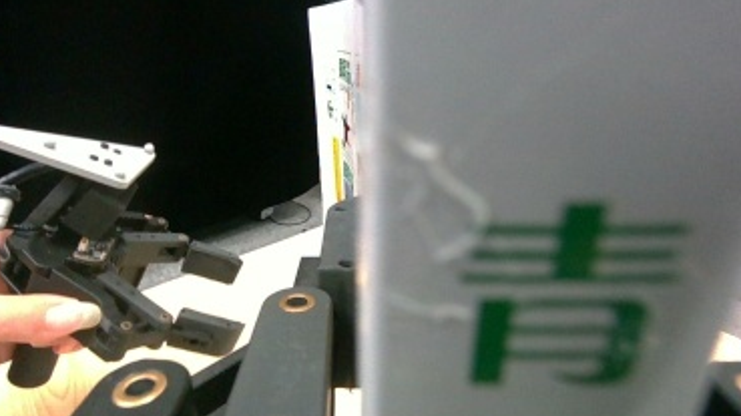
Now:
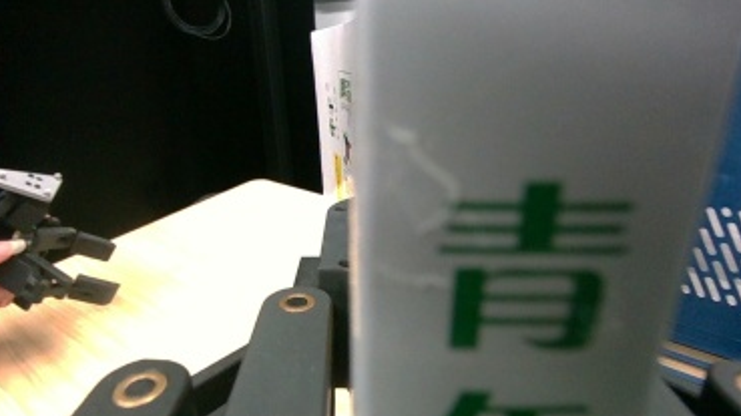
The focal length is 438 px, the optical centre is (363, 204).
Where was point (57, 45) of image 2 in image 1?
[205, 9]
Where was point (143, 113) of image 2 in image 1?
[276, 89]
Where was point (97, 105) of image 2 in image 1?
[234, 76]
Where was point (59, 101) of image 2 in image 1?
[199, 69]
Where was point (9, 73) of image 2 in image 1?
[157, 35]
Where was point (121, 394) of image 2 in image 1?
on the gripper
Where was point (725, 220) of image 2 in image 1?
out of view
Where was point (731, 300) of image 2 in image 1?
out of view
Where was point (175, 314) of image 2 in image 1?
out of view
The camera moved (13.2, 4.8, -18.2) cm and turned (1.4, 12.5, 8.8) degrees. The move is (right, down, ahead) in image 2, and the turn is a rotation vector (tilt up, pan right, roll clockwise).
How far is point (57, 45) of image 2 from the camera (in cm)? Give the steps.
Match in image 1: (205, 9)
Lens distortion: small
With the camera's turn undone = (205, 9) rotated by (-1.4, -12.5, -8.8) degrees = (57, 36)
Parallax in y = 36 - 45 = -9 px, too small to triangulate
Depth by eye ≈ 127.8 cm
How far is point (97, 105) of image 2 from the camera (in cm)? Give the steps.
Match in image 1: (234, 76)
Lens distortion: small
With the camera's turn undone = (234, 76) rotated by (-1.4, -12.5, -8.8) degrees = (103, 106)
Parallax in x = 103 - 97 = 6 px, too small to triangulate
Depth by eye ≈ 142.8 cm
